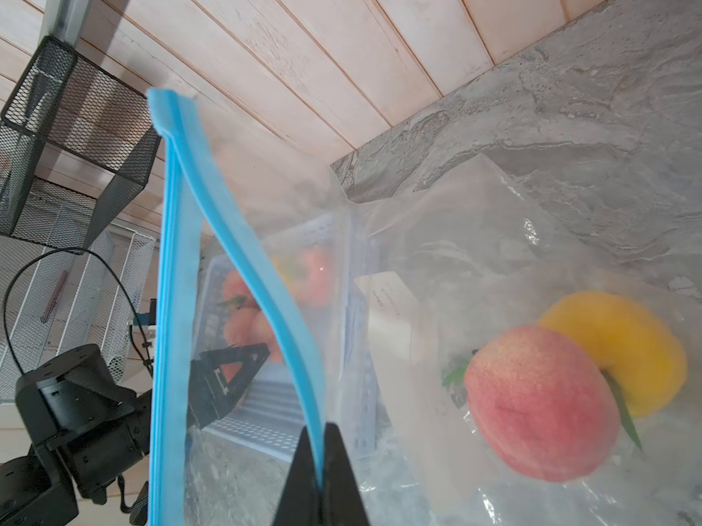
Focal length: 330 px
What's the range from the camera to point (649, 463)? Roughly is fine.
Maybe 24 cm.
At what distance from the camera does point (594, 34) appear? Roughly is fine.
Maybe 34 cm.
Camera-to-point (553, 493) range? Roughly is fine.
It's about 26 cm away.
